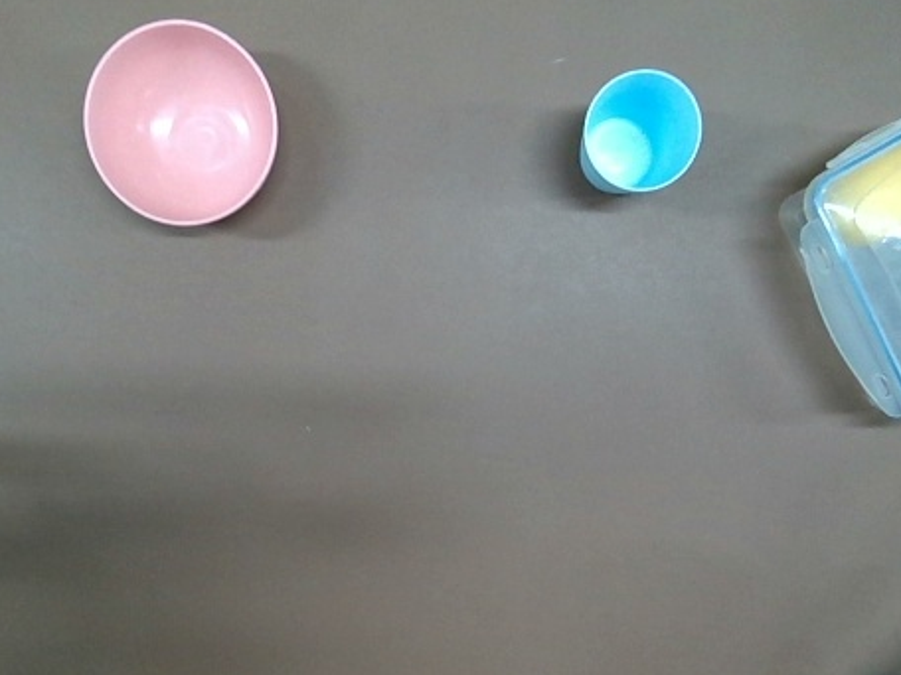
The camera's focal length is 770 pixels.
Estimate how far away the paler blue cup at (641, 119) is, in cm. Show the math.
Real size: about 8.5 cm
Endpoints: (641, 70), (641, 190)
Apparent size = 190 - 70 = 120 px
Depth = focal length * real size / apparent size = 770 * 8.5 / 120 = 54.5 cm
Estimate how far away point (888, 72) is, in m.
0.556
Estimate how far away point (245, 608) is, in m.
0.638
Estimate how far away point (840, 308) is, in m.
0.531
